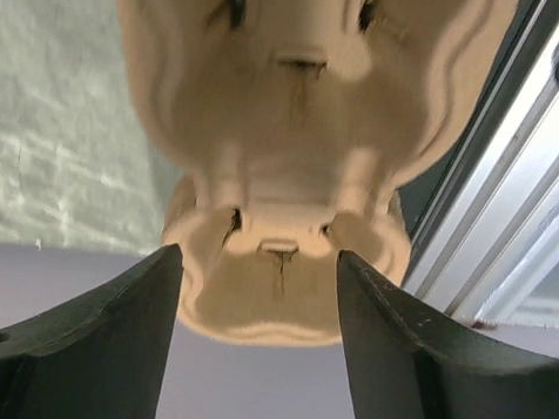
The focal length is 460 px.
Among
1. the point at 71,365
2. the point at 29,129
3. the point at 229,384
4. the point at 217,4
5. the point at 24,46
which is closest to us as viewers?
the point at 71,365

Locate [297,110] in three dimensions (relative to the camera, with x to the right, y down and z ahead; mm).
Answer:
(6, -35, 164)

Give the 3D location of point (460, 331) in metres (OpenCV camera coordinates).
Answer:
(0.034, 0.023, 0.085)

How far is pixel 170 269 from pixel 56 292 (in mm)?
204

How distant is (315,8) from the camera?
0.158 meters

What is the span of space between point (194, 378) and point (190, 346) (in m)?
0.022

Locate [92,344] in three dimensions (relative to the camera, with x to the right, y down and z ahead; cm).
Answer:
(-3.3, 2.4, 8.1)

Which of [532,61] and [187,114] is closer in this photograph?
[187,114]

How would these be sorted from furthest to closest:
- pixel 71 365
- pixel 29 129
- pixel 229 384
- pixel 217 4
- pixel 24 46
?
pixel 229 384 > pixel 29 129 > pixel 24 46 > pixel 217 4 > pixel 71 365

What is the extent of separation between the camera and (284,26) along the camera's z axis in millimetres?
162

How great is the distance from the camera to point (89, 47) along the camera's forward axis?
19.8cm

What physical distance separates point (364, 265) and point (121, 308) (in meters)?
0.065

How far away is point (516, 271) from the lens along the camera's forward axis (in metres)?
0.304

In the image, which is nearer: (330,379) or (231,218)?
(231,218)

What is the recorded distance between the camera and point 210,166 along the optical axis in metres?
0.160

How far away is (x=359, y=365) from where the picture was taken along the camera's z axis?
0.374ft

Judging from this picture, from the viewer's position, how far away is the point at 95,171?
248 mm

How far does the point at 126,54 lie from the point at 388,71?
0.285ft

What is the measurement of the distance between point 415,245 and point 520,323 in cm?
12.9

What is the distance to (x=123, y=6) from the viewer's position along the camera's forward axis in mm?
117

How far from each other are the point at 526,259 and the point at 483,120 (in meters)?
0.117

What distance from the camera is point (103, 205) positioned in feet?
0.875
